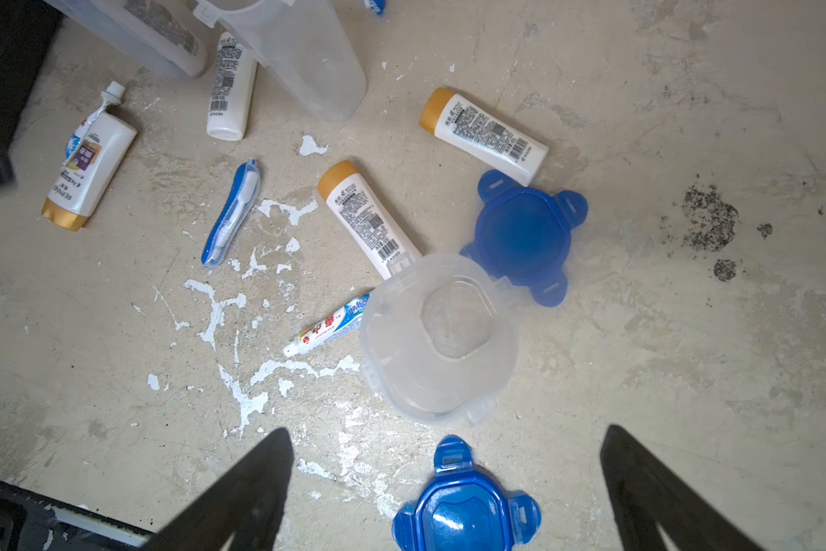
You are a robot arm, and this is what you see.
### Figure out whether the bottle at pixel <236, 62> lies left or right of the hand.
Left

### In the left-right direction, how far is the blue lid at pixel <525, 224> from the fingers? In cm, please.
Right by 7.2 centimeters

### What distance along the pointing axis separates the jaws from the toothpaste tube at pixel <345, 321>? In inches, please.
7.1 inches

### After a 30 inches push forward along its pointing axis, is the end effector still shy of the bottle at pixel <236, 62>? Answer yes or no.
No

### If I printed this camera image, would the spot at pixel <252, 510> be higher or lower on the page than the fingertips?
Lower

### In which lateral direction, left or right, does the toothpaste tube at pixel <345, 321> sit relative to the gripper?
Left

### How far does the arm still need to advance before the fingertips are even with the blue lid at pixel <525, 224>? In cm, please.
21.9 centimeters

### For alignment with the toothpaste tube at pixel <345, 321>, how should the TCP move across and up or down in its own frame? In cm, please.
Left by 9.3 centimeters and down by 9.2 centimeters

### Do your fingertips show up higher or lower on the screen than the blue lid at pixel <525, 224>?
Lower

